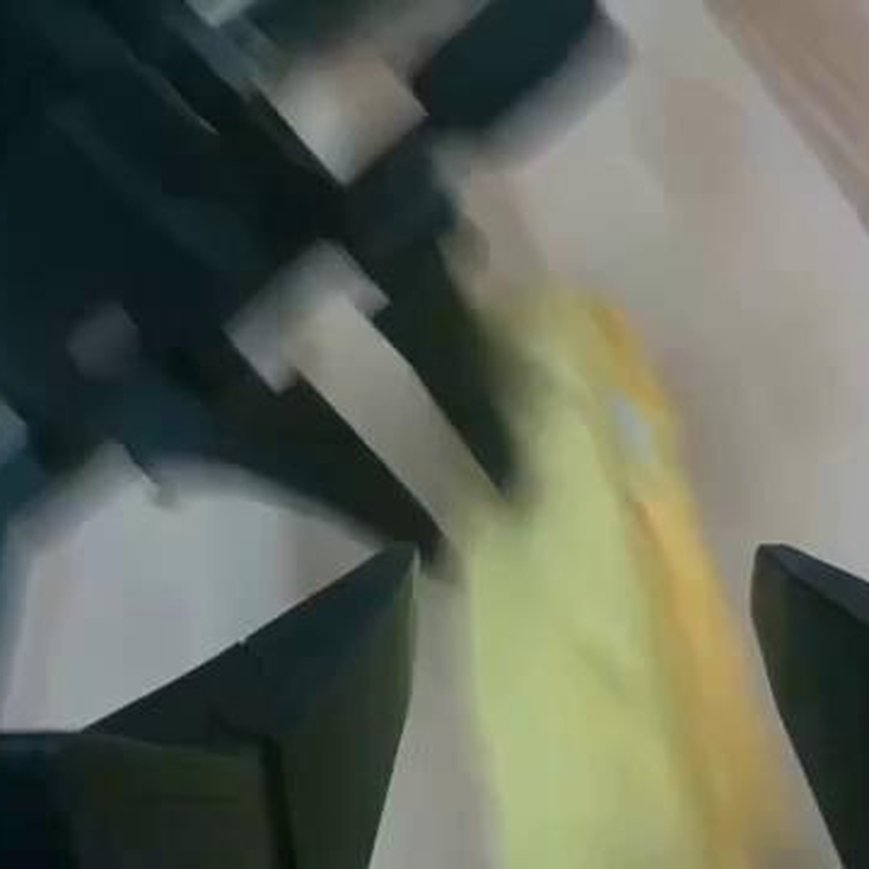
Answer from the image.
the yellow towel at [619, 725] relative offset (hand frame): right: 1 centimetre, down: 6 centimetres and forward: 4 centimetres
